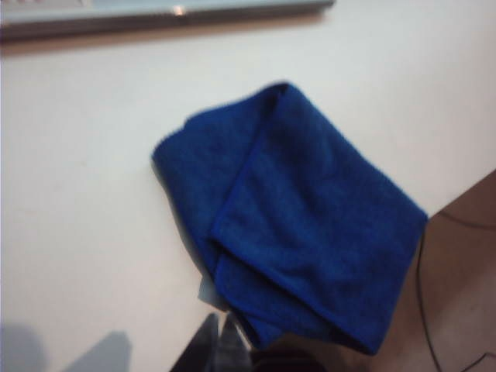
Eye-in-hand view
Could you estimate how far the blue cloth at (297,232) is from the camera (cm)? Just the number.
23.8

